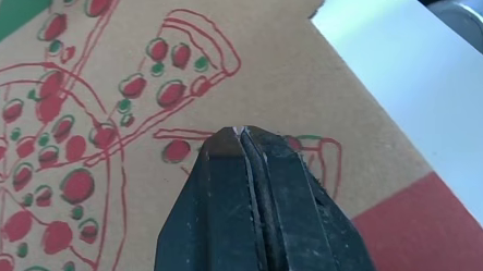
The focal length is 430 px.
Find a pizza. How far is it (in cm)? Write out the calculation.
Location: (191, 57)
Opposite edges: (118, 99), (220, 31)
Span in the image = sqrt((220 - 118)**2 + (99 - 31)**2) = 123 px
Actual span ~ 3.7 cm
Depth = focal length * actual span / span in the image = 430 * 3.7 / 123 = 12.9 cm
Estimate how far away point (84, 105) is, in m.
0.14
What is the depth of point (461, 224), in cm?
8.1
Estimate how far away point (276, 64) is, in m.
0.11
